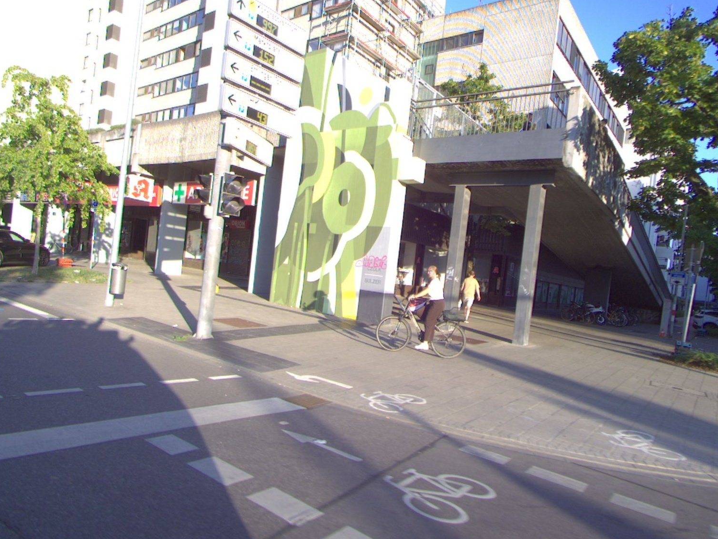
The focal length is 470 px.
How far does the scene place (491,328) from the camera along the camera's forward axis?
1558 centimetres

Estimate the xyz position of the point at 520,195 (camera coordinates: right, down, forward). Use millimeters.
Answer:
(5351, -2375, 15574)

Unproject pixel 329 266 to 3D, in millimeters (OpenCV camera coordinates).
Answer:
(-928, -100, 14882)

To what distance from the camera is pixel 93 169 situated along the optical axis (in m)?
15.9

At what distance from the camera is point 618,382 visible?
8954 millimetres

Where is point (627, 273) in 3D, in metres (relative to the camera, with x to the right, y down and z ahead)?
(14.65, 0.23, 25.25)

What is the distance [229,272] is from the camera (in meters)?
28.9

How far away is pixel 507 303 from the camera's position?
29.0 m

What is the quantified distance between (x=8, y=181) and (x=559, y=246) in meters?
22.3

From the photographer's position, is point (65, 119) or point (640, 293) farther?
point (640, 293)

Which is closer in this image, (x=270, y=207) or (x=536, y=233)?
(x=536, y=233)

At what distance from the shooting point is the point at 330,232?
14.9m

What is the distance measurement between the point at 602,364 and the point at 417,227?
55.3 ft

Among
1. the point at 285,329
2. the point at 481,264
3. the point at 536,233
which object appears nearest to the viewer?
the point at 285,329

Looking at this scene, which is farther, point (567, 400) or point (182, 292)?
point (182, 292)

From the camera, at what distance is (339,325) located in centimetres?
1292

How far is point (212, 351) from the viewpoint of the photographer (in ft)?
27.8

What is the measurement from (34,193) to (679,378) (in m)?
17.8

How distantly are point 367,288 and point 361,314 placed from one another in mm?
761

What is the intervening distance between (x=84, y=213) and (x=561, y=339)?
17.8 meters

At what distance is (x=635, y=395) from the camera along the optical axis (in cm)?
801

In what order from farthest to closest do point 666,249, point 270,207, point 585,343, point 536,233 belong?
point 666,249 > point 270,207 > point 585,343 > point 536,233

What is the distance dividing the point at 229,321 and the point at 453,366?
235 inches
